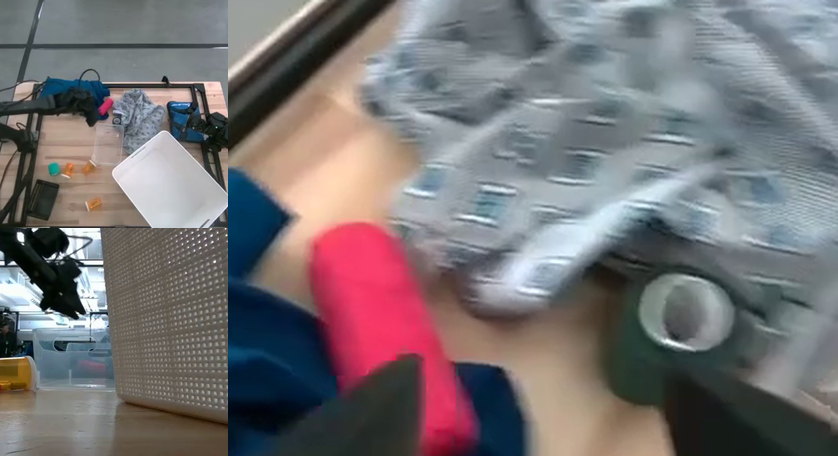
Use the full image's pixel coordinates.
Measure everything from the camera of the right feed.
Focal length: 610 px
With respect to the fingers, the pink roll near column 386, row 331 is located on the left.
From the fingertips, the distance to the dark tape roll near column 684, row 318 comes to fourteen centimetres.
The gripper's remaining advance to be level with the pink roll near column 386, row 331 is twelve centimetres.
